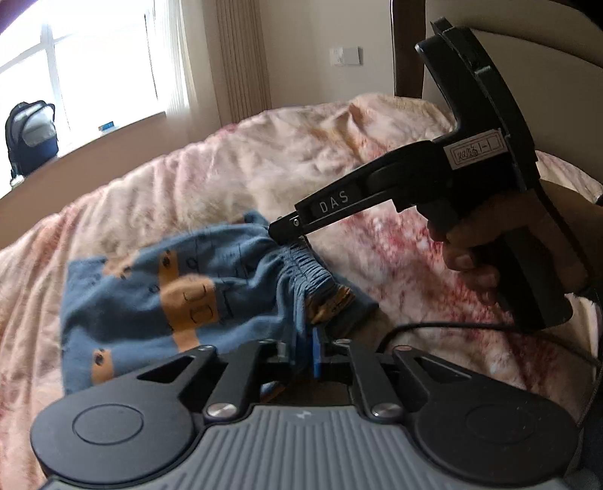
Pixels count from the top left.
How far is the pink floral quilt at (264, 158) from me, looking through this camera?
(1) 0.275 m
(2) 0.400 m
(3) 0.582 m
(2) 0.400 m
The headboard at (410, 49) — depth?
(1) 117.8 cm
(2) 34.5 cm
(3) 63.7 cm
(3) 63.7 cm
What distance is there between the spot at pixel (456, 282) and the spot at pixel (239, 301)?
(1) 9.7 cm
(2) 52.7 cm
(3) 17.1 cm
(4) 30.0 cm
(3) 17.1 cm
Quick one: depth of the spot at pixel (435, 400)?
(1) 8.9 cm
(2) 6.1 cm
(2) 6.1 cm
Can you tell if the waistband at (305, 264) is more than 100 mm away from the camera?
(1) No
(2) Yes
(2) Yes
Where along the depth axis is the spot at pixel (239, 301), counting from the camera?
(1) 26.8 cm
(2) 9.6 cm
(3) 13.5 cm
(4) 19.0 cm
(4) 19.0 cm
